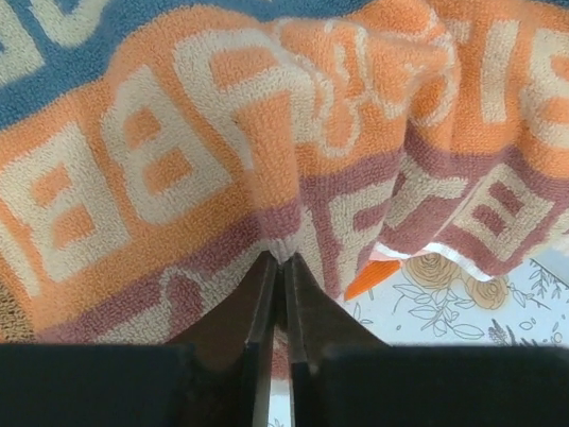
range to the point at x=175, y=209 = 138 millimeters
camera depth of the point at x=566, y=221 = 197 millimeters
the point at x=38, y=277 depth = 137 millimeters
